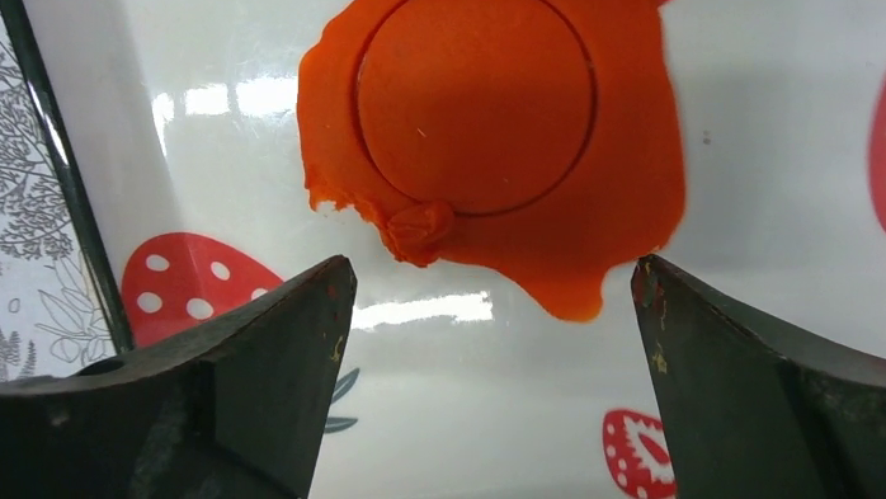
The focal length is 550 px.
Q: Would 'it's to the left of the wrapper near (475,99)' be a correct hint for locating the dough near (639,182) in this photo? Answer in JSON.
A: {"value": "no"}
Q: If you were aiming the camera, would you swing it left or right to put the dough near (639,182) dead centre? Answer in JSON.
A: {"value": "right"}
